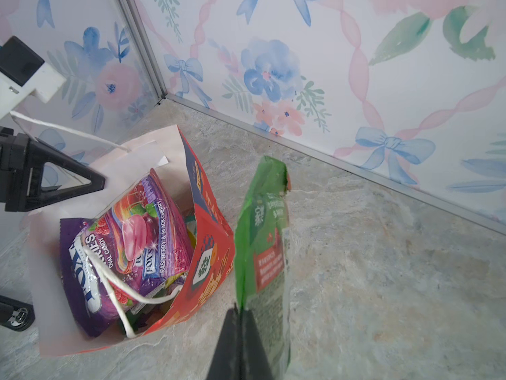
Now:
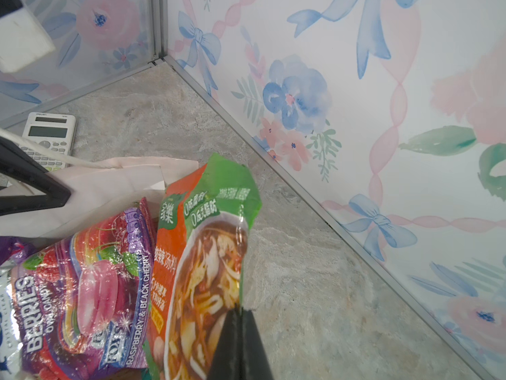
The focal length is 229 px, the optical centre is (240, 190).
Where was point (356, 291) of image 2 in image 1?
[392, 219]
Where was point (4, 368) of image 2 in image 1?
[90, 296]
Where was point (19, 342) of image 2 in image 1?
[94, 276]
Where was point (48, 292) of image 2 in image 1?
[104, 242]
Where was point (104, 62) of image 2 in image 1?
[123, 118]
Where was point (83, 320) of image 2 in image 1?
[128, 253]
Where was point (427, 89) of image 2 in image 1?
[364, 1]
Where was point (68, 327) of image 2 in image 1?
[120, 259]
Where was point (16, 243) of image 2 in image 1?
[83, 222]
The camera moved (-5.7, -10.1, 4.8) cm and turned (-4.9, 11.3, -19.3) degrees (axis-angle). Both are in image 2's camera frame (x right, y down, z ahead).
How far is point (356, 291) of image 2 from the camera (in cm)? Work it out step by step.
Match in image 1: (392, 219)
Lens distortion: small, but non-square pixels can throw off triangulation
Estimated depth ≈ 48.4 cm
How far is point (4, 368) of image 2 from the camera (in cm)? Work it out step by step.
Match in image 1: (90, 296)
Lens distortion: small, but non-square pixels can throw off triangulation
Estimated depth ≈ 16.7 cm
